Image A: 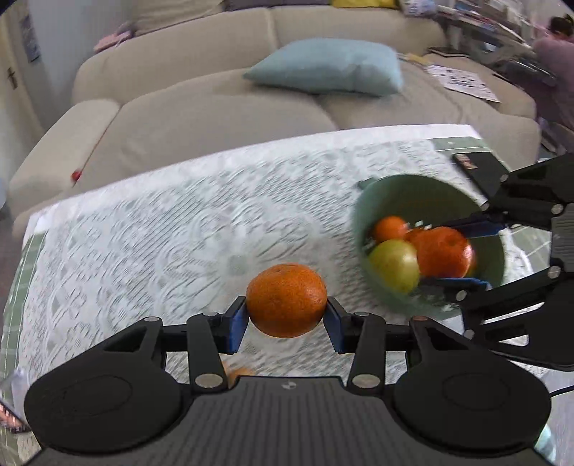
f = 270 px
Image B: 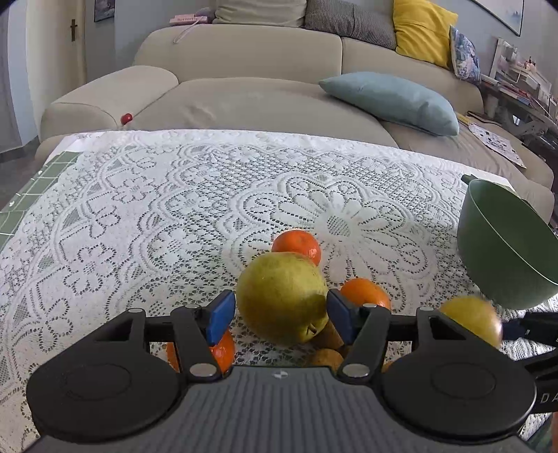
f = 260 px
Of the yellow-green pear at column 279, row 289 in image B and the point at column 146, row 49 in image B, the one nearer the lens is the yellow-green pear at column 279, row 289 in image B.
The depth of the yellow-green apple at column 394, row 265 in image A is twenty-seven centimetres.
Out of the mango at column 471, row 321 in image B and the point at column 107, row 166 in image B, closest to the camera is the mango at column 471, row 321 in image B.
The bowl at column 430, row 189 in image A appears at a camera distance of thirty-three centimetres.
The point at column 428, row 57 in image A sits ninety-five centimetres from the camera.
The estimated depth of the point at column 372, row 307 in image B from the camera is ten centimetres.
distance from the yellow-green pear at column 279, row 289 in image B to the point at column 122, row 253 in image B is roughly eighteen centimetres
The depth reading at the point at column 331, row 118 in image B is sixty-one centimetres.
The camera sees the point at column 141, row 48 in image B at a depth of eighty-eight centimetres.
